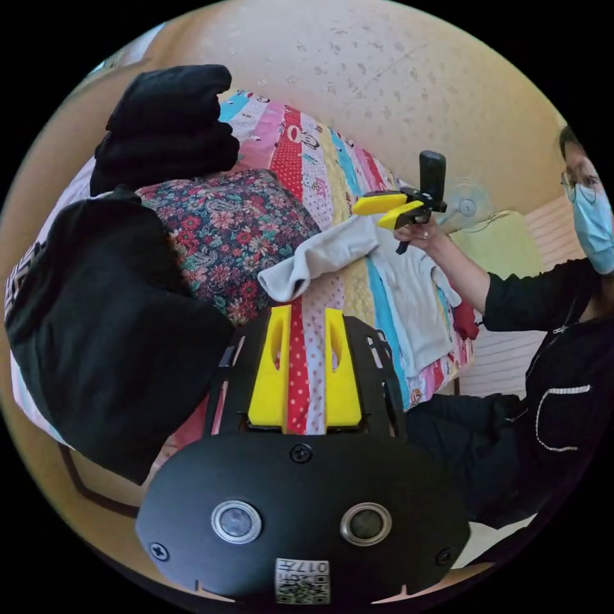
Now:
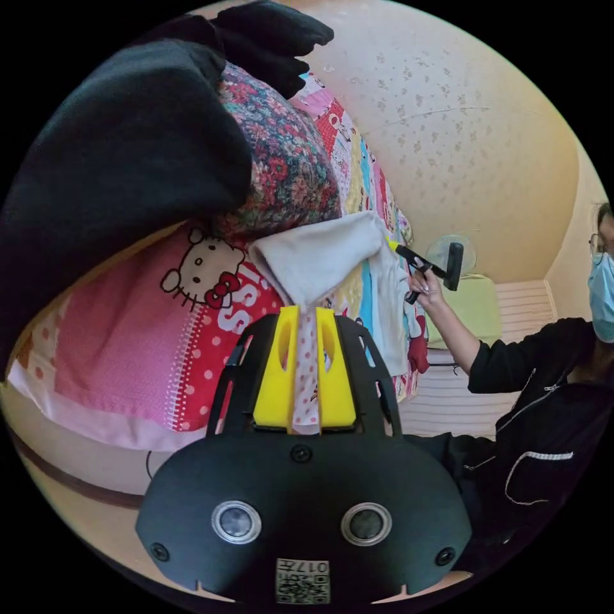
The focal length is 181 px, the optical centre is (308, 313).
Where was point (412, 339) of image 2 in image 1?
[454, 310]
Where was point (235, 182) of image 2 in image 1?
[228, 337]
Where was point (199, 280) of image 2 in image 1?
hidden
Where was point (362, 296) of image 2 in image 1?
[375, 308]
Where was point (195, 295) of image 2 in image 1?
hidden
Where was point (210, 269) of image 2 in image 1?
hidden
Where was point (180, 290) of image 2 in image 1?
hidden
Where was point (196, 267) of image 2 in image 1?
hidden
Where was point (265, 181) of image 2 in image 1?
[246, 308]
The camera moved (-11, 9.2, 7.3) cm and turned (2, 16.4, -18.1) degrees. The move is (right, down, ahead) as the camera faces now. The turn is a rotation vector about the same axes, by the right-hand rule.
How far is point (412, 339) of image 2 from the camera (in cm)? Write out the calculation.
Match in image 1: (454, 310)
Lens distortion: too large to triangulate
Depth by eye ≈ 120.2 cm
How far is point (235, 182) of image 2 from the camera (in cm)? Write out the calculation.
Match in image 1: (228, 337)
Lens distortion: too large to triangulate
Depth by eye ≈ 10.6 cm
